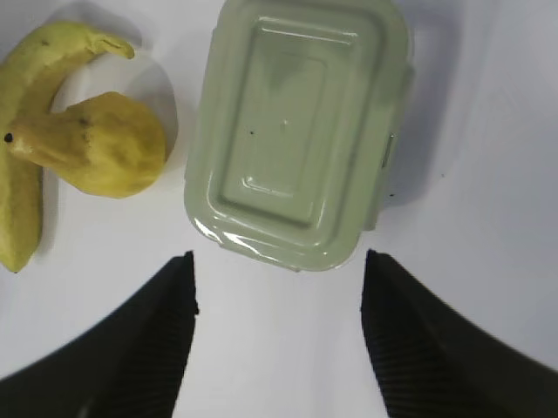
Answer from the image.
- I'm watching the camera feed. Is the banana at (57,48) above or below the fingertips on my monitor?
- above
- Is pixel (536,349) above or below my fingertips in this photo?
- below
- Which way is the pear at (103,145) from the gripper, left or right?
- left
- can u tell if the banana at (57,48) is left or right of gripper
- left
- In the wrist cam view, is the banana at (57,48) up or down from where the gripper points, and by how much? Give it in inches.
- up by 1.7 in
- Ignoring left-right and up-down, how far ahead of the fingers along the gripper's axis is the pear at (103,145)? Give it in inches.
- 5.6 in
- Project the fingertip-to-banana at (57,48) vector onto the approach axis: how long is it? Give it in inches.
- 8.1 in
